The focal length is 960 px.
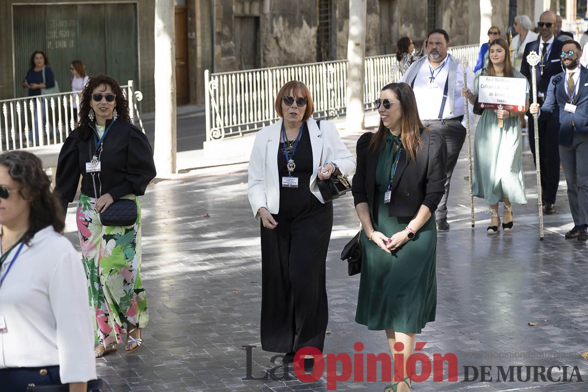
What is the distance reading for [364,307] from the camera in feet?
19.6

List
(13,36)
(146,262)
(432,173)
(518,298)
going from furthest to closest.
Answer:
(13,36)
(146,262)
(518,298)
(432,173)

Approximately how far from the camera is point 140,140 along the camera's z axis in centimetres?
672

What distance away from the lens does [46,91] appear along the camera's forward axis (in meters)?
18.3

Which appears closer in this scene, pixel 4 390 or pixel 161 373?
pixel 4 390

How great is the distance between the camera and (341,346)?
22.9 feet

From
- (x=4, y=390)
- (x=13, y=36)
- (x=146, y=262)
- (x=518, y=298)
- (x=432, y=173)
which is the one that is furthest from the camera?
(x=13, y=36)

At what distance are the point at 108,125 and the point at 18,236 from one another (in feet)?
10.1

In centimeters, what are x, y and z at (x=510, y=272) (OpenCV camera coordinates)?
(203, 71, 901)

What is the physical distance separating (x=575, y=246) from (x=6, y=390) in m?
7.47

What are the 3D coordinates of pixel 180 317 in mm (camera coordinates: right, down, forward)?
(-911, 974, 7730)

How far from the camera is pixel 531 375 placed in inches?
248

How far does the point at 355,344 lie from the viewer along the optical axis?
6988mm

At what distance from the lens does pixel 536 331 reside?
7207mm

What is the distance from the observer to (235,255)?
9875mm

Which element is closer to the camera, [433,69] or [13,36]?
[433,69]

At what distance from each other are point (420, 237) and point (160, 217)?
21.0 ft

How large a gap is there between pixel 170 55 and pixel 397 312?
964 cm

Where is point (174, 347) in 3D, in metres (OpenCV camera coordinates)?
(-0.87, 1.10, 6.96)

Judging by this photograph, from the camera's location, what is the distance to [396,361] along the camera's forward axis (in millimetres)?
5801

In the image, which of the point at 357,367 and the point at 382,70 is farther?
the point at 382,70

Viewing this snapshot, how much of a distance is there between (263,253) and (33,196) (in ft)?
10.00

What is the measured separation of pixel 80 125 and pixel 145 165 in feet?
1.72
